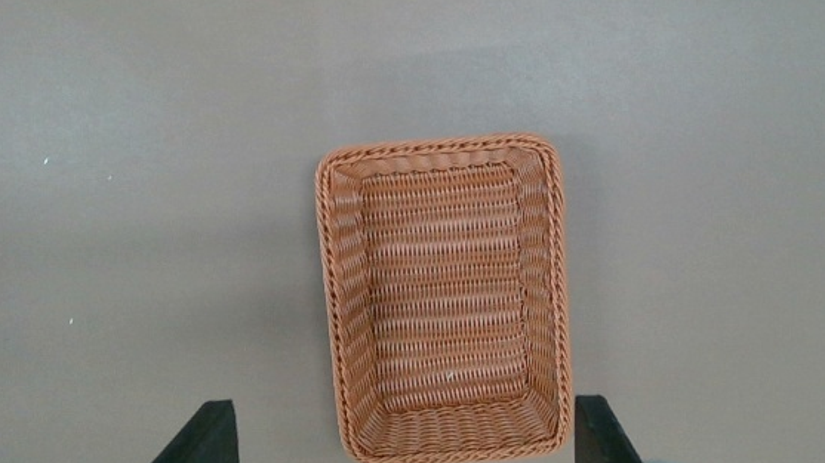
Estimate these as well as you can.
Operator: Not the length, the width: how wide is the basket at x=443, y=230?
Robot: approximately 9.4 in
